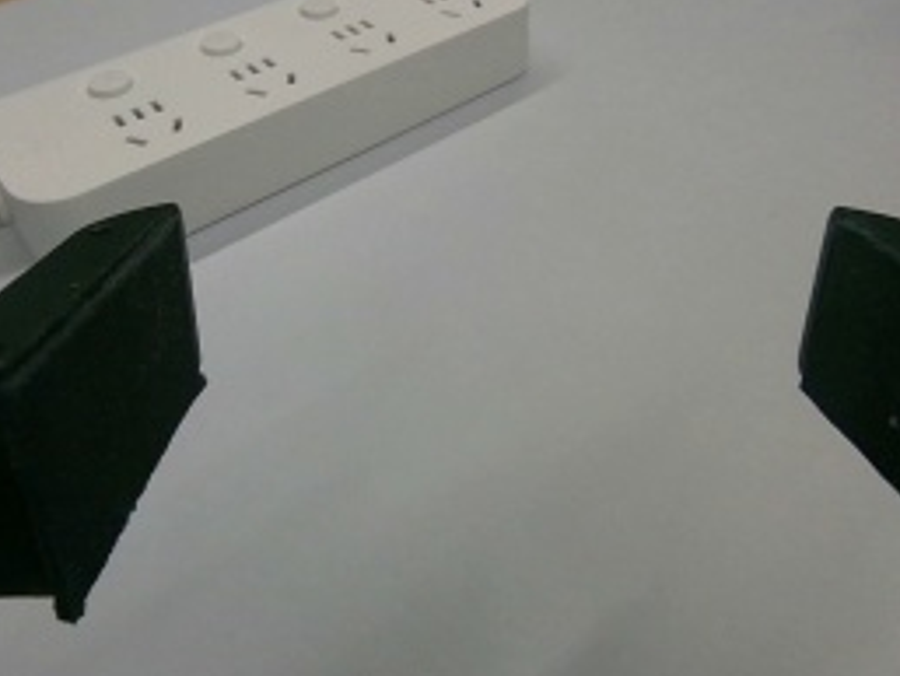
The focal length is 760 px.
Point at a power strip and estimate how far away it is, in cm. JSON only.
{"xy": [211, 117], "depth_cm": 24.5}
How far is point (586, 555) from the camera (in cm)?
17.1
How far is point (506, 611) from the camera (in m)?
0.16
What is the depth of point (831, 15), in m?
0.36
